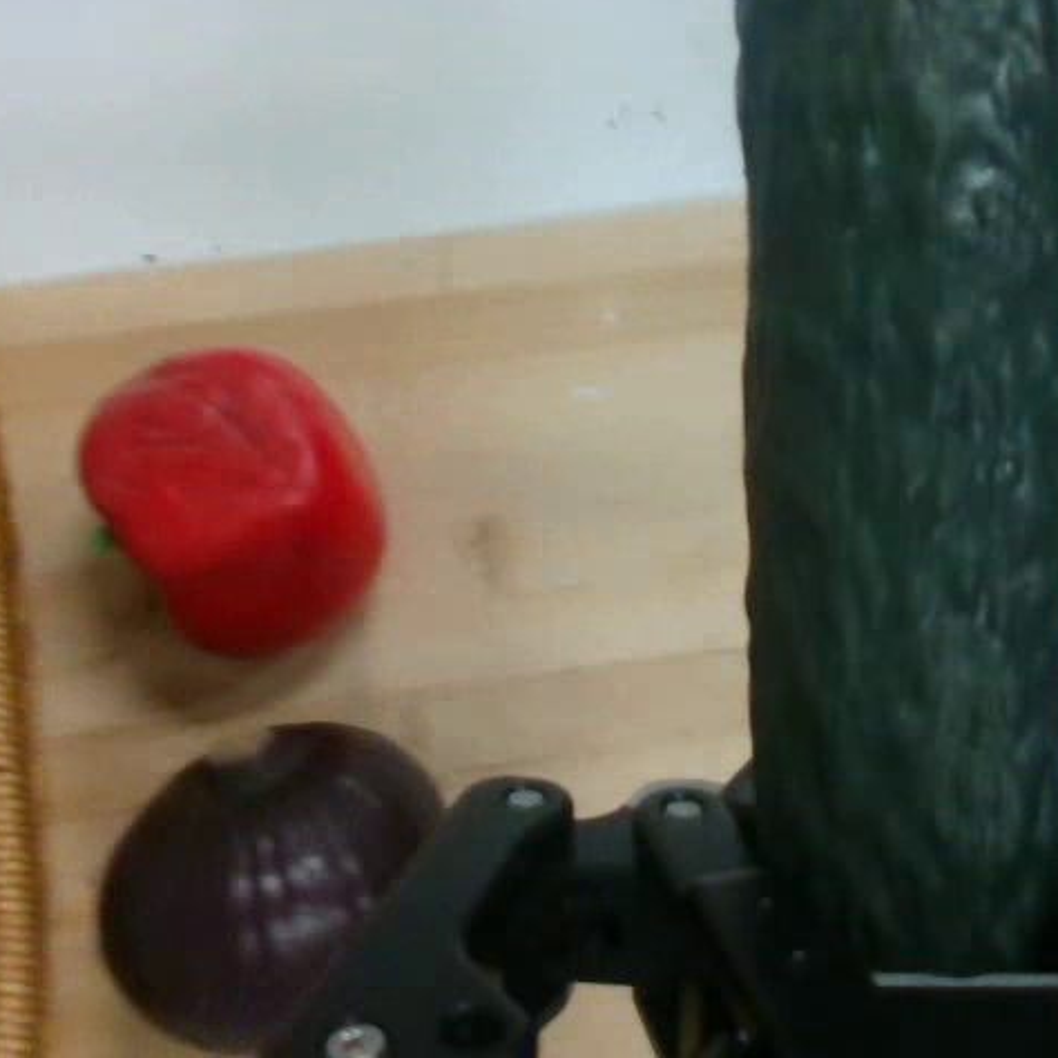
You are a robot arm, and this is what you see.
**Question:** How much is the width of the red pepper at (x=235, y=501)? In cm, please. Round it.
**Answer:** It measures about 6 centimetres.

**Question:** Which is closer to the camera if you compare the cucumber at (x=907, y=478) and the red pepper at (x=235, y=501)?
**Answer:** The cucumber, it seems.

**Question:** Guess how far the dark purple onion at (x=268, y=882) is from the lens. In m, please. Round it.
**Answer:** 0.30 metres.

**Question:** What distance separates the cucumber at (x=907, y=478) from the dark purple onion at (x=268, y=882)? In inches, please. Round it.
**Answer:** Best guess: 9 inches.

